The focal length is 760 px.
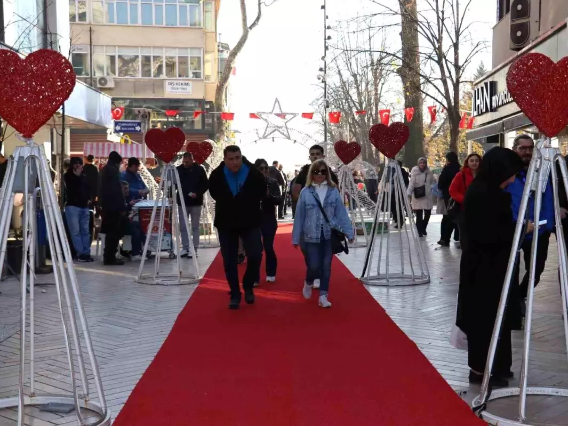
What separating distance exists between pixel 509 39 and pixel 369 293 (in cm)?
1207

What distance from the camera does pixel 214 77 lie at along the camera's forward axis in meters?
51.8

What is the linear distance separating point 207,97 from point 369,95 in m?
11.8

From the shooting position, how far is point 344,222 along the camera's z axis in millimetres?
8272

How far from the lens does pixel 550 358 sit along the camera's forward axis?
19.2 ft

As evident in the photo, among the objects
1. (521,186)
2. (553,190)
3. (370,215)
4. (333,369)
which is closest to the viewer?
(553,190)

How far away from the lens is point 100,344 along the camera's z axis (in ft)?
21.7

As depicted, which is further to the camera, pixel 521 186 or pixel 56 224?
pixel 521 186

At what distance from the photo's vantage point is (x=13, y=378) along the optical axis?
5501 millimetres

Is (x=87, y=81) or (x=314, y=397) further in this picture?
(x=87, y=81)

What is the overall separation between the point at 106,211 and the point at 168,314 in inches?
189

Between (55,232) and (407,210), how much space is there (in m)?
6.13

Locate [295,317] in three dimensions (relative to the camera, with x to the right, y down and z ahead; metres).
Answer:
(0.12, 1.05, 7.65)

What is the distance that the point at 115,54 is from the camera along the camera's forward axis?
46.9 meters

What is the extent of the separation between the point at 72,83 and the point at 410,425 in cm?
294

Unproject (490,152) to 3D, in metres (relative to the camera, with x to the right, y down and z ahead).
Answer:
(1.37, -0.40, 5.02)

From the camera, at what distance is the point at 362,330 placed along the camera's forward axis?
6944 millimetres

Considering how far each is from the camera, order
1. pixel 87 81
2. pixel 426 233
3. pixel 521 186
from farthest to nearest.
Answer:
pixel 87 81 > pixel 426 233 > pixel 521 186

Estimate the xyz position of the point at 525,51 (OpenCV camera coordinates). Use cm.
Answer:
(531, -355, 1672)

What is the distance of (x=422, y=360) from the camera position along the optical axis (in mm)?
5790

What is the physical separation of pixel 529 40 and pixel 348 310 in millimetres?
11660

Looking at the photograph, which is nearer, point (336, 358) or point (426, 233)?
point (336, 358)

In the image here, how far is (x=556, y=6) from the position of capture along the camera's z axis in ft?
49.9
